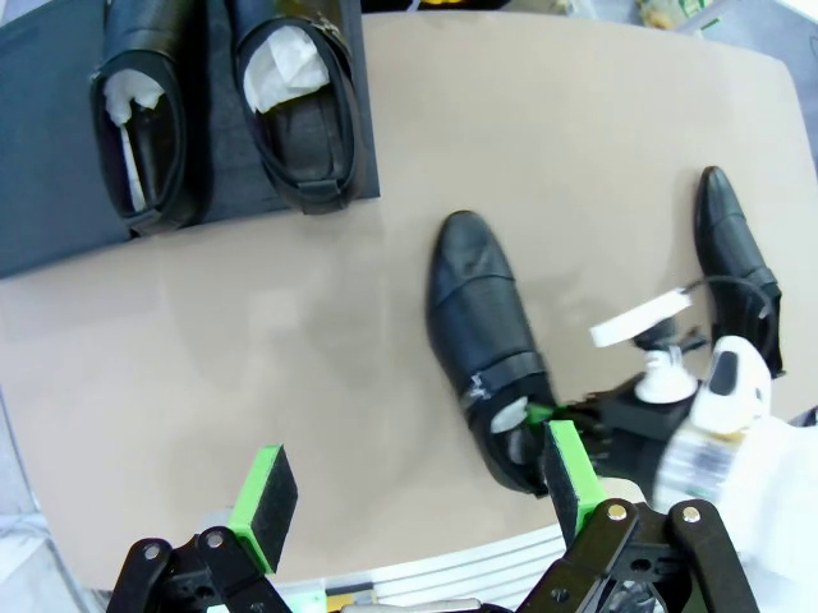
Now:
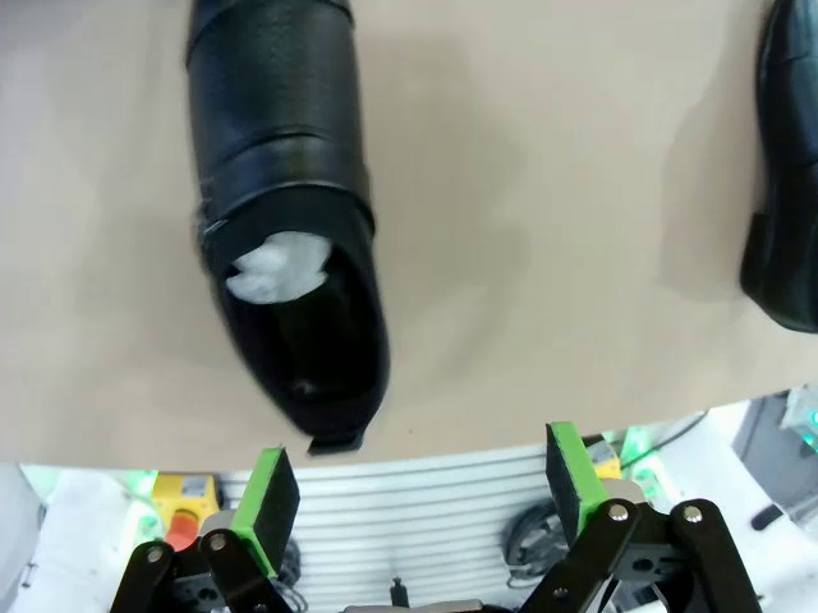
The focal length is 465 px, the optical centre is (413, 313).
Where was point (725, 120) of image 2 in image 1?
[681, 278]
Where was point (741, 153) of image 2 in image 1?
[696, 293]
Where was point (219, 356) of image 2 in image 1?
[426, 476]
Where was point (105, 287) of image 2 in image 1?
[351, 442]
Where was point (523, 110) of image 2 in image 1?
[575, 309]
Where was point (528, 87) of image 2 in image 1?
[575, 297]
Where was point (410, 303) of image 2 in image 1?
hidden
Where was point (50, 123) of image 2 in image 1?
[309, 340]
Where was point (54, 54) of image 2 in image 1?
[308, 296]
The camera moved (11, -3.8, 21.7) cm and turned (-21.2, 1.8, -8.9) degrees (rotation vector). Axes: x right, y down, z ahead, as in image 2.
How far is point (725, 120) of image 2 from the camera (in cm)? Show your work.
In image 1: (681, 278)
Lens distortion: too large to triangulate
Estimated depth ≈ 25.5 cm
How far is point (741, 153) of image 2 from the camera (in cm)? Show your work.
In image 1: (696, 293)
Lens distortion: too large to triangulate
Estimated depth ≈ 26.7 cm
